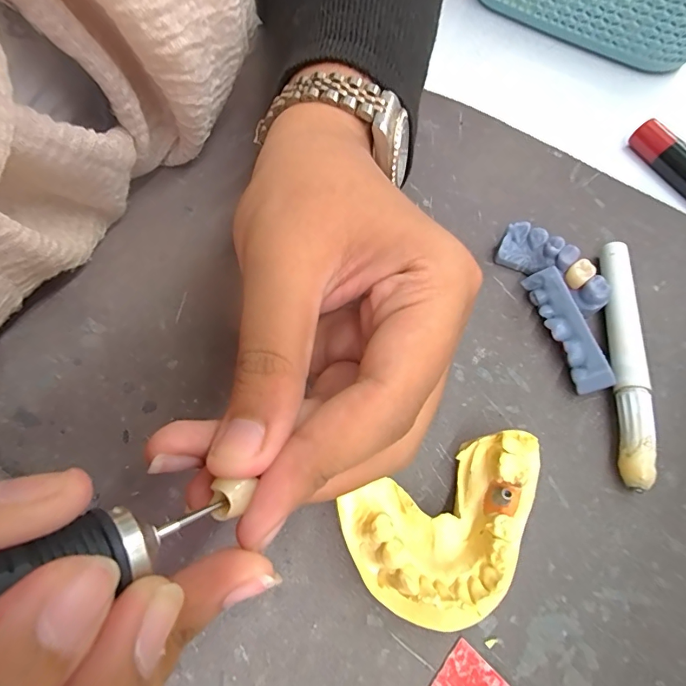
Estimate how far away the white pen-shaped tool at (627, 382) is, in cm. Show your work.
Edges: (618, 242), (641, 491)
Actual size parallel to the image plane ≈ 10.0 cm
Size in the image = sqrt((641 - 618)^2 + (491 - 242)^2) = 250 px
Focal length ≈ 420 px
Distance from the camera = focal length * actual size / size in the image = 420 * 10.0 / 250 = 16.8 cm
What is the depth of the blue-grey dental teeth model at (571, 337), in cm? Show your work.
Edges: (538, 271), (599, 390)
Actual size parallel to the image plane ≈ 5.4 cm
Size in the image = sqrt((599 - 538)^2 + (390 - 271)^2) = 134 px
Distance from the camera = focal length * actual size / size in the image = 420 * 5.4 / 134 = 16.9 cm
